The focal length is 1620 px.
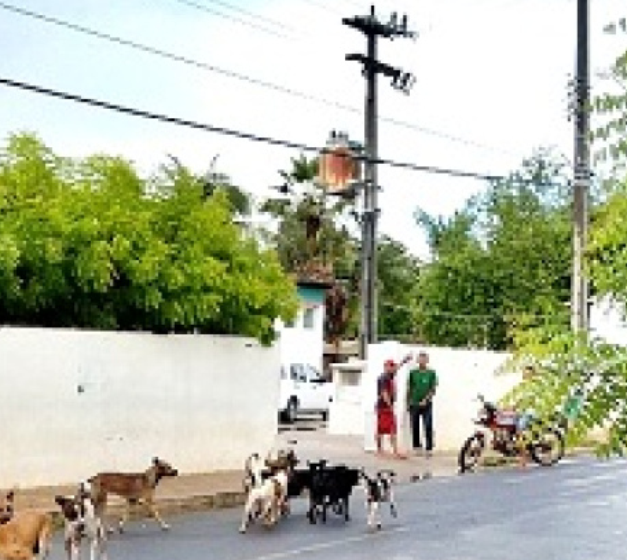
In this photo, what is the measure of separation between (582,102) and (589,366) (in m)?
1.87

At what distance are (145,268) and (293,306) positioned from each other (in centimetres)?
447

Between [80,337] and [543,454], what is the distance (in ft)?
37.4

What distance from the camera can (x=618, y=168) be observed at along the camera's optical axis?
9305mm

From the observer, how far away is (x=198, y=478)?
25.1 meters

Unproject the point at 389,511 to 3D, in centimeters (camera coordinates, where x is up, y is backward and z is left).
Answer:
(-306, -2158, -101)

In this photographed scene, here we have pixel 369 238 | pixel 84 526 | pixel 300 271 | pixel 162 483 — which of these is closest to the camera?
pixel 84 526

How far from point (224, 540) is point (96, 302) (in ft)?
23.8

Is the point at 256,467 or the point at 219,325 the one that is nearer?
the point at 256,467

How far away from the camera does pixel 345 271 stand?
7282cm

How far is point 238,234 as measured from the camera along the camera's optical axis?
26.8 m

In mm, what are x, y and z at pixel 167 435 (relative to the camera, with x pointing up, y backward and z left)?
(-2408, -25257, 2270)

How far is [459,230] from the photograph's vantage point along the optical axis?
78766mm

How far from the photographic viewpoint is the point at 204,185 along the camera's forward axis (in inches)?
1055

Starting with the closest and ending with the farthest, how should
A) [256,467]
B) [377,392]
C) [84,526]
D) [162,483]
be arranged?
[84,526] → [256,467] → [162,483] → [377,392]

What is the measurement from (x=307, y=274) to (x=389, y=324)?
15.0 metres

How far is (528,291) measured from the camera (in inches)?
2584

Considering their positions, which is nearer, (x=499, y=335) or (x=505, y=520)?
(x=505, y=520)

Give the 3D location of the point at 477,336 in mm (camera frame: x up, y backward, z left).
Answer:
(-2334, -67377, -6807)

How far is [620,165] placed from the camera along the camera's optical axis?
9.28 meters

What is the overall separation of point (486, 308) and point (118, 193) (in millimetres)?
44094

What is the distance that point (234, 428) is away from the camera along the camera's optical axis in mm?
26835

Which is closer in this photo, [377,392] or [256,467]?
[256,467]
